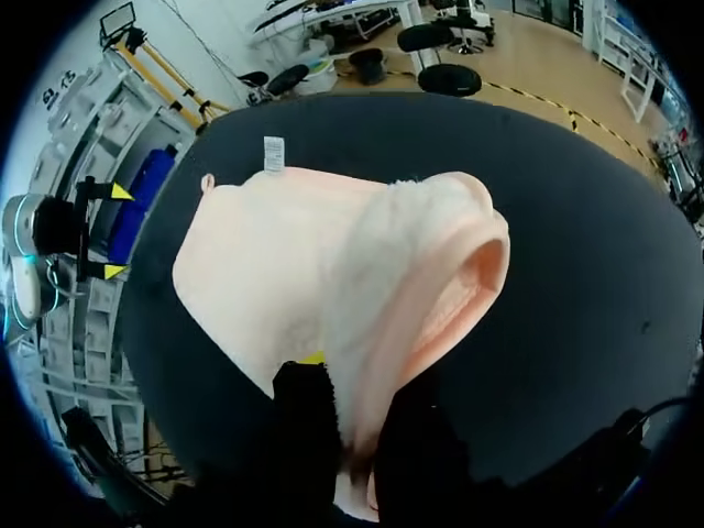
is the point at (351,152) further away than 100 mm from cam
Yes

How far is the point at (243,263) away from the point at (351,152) (millimetres)? No need to be exact.
160 mm

Tell me if the point at (290,320) is nearer to the camera than 200 mm.
Yes

I need to know which of the point at (195,210) and the point at (396,84) is farther from the camera.
The point at (396,84)

Estimate the distance that separates the point at (524,212) and the point at (396,84). (Unit: millimetres) No need to be exact.
1846 mm

camera to the point at (524,212) distance pls
(Unit: millimetres) No need to be exact.
154 mm

